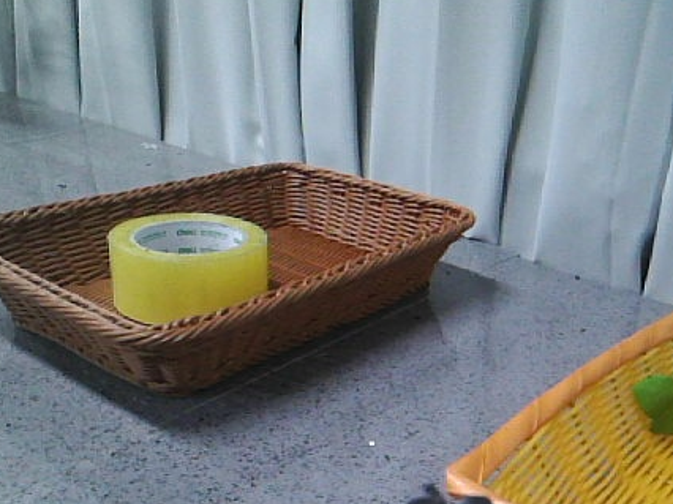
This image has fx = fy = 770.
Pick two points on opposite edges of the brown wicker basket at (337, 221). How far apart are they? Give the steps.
Real span ≈ 32.8 cm
Edges: (14, 318), (461, 234)
Span in the image = √((461 - 14)² + (318 - 234)²) = 455 px
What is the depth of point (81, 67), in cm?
112.0
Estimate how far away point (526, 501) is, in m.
0.361
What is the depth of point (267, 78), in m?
0.889
